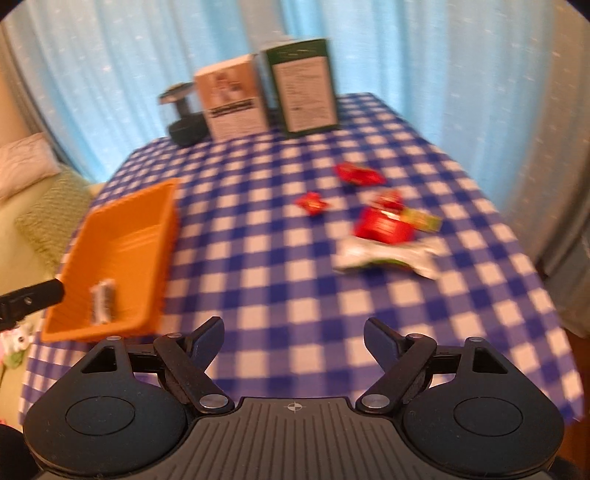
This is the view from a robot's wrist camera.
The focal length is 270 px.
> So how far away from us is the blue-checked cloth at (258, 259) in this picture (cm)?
~35.4 centimetres
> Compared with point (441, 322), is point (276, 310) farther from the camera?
yes
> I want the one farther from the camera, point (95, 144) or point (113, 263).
point (95, 144)
